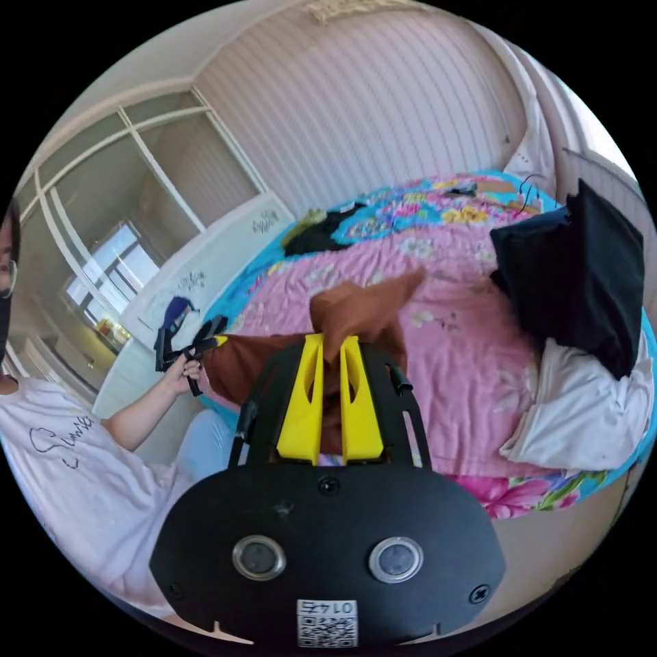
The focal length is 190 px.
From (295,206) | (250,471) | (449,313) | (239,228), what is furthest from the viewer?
(295,206)

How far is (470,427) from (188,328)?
119.2cm

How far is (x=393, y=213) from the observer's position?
949 millimetres

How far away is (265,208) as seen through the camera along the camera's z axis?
1662mm

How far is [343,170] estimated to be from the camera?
55.42 inches

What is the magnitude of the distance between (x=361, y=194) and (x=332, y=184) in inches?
11.96

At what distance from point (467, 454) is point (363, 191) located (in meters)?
2.06

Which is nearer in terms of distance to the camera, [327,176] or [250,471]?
[250,471]

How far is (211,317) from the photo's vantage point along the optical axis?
1169 mm

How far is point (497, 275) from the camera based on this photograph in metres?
0.37

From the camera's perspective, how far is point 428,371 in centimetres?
35.2

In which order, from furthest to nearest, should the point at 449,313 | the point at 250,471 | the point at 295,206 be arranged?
1. the point at 295,206
2. the point at 449,313
3. the point at 250,471

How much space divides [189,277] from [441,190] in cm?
184.7

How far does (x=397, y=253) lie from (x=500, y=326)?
450 mm

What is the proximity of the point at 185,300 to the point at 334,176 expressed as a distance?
5.534 feet

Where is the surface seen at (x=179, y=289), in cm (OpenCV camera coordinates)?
(-107.8, -33.0, 110.2)

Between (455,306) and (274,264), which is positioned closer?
(455,306)

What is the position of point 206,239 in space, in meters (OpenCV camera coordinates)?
(-1.003, -0.775, 1.249)

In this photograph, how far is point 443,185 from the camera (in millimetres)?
937

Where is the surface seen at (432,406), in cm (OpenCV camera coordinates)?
(18.6, 12.8, 31.0)

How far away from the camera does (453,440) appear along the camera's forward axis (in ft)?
0.84

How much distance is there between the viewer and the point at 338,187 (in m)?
1.57

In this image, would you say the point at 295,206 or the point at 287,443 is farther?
the point at 295,206
